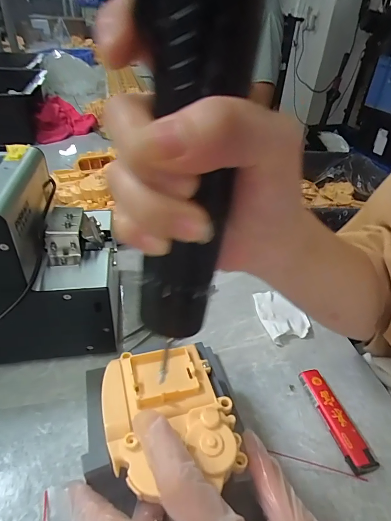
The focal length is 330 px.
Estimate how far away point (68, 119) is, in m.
0.780
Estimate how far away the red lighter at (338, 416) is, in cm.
25.4
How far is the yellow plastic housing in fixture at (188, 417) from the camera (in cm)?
19.9
